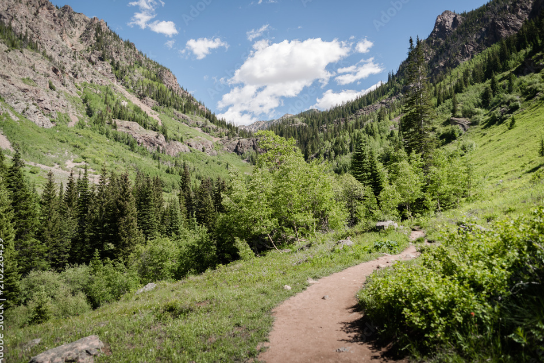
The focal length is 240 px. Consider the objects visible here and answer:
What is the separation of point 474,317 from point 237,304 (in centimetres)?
862

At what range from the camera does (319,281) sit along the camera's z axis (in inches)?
497

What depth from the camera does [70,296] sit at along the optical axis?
33.9 m

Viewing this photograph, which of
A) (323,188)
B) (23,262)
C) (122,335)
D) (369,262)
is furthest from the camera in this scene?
(23,262)

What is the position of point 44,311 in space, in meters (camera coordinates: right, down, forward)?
(-25.26, 14.43, 26.39)

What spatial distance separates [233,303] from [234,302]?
0.27 ft

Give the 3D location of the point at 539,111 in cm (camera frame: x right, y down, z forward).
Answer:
(6914, -1794, 6016)

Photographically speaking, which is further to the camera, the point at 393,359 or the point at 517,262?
the point at 393,359

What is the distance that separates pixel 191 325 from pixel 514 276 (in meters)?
9.39

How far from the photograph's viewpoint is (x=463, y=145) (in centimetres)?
6998

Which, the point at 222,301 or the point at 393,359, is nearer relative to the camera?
the point at 393,359

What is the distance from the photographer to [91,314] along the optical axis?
1464 centimetres

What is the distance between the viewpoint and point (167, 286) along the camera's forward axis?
19.3m

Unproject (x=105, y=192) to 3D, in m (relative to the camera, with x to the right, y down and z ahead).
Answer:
(-45.59, 3.00, 65.18)

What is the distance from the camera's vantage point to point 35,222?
1694 inches

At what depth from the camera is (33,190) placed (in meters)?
62.3

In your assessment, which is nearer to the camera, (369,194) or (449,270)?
(449,270)

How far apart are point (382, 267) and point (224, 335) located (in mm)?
8764

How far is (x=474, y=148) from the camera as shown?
64738 millimetres

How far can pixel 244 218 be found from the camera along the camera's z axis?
24085 mm

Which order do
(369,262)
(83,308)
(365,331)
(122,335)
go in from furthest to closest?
(83,308)
(369,262)
(122,335)
(365,331)

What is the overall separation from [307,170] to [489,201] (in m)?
15.4

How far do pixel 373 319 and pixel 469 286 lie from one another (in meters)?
3.23
